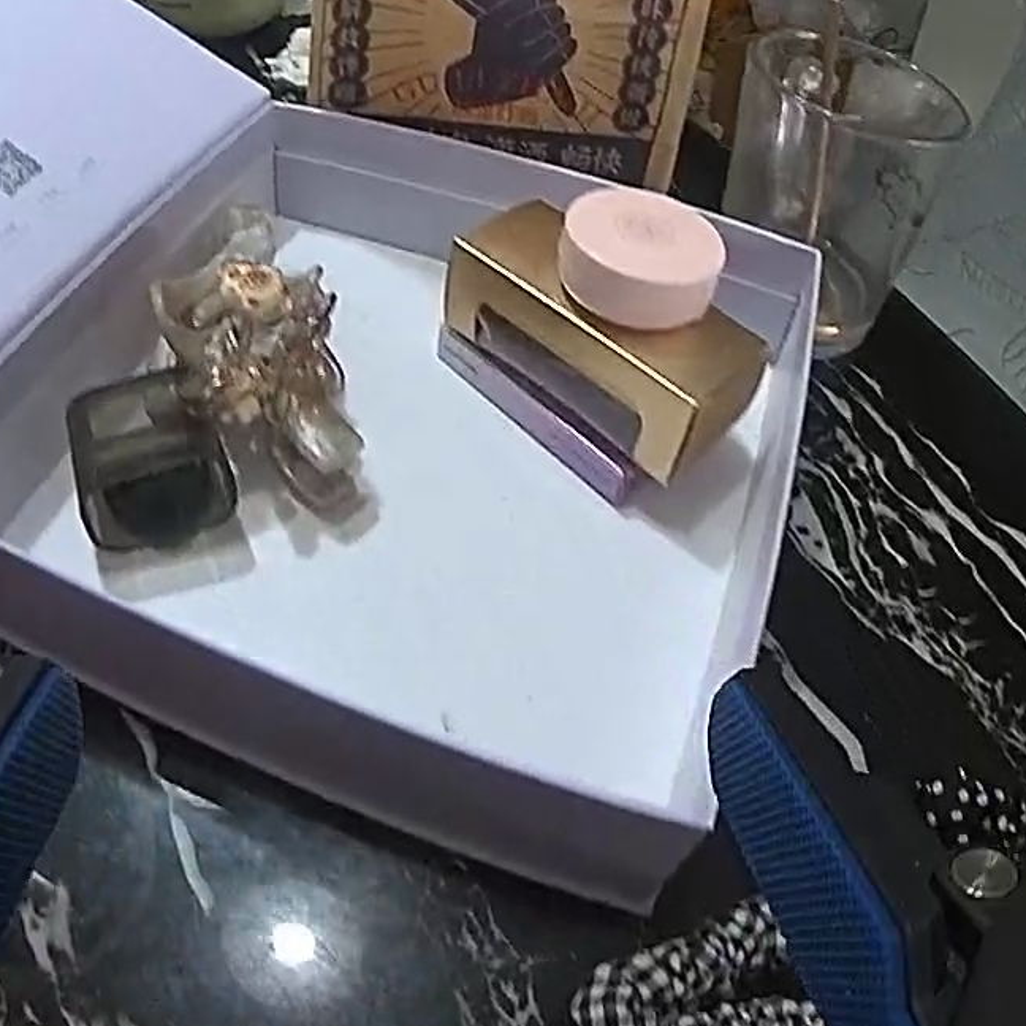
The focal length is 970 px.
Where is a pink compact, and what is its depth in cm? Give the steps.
Position in the image: (640, 258)
Edge pixels: (560, 241), (719, 277)
Size in the image = √((719 − 560)² + (277 − 241)²) = 163 px
True size ≈ 4.8 cm
Depth = focal length × true size ÷ size in the image = 970 × 4.8 ÷ 163 = 28.6 cm
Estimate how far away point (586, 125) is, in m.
0.37
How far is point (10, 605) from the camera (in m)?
0.25
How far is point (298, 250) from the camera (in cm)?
39.2
